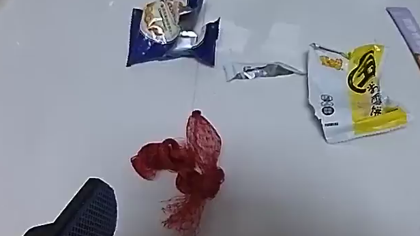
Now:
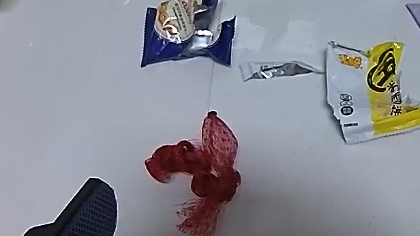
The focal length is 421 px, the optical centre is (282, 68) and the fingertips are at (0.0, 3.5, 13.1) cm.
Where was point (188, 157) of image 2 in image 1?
[173, 155]
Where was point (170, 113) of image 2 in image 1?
[155, 111]
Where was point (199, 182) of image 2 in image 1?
[184, 179]
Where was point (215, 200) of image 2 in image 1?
[200, 197]
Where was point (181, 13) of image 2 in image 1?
[166, 15]
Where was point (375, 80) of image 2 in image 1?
[355, 81]
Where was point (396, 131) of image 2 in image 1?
[376, 132]
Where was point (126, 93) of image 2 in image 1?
[112, 93]
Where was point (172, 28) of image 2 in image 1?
[158, 29]
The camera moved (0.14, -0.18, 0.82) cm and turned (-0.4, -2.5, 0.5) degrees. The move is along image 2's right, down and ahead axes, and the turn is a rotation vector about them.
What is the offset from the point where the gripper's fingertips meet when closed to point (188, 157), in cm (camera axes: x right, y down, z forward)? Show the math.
In image 1: (173, 155)
Lens distortion: small
With the camera's turn undone = (173, 155) rotated by (0.4, 2.5, -0.5) degrees = (193, 152)
Parallax in x = 193 - 188 = 5 px, too small to triangulate
Estimated depth: about 28.8 cm
Right of the camera: about -6.6 cm
Down from the camera: about 6.3 cm
From the fingertips = (right, down, depth) - fingertips = (-6.6, 6.3, 28.8) - (0.0, 3.5, 13.1) = (-6.6, 2.8, 15.7) cm
Between the fingers? no
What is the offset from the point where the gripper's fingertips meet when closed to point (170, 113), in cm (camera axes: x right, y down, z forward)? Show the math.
In image 1: (155, 111)
Lens distortion: small
With the camera's turn undone = (155, 111) rotated by (0.4, 2.5, -0.5) degrees = (175, 109)
Parallax in x = 175 - 170 = 5 px, too small to triangulate
Estimated depth: about 33.6 cm
Right of the camera: about -9.2 cm
Down from the camera: about 3.7 cm
From the fingertips = (right, down, depth) - fingertips = (-9.2, 3.7, 33.6) - (0.0, 3.5, 13.1) = (-9.2, 0.2, 20.5) cm
Between the fingers? no
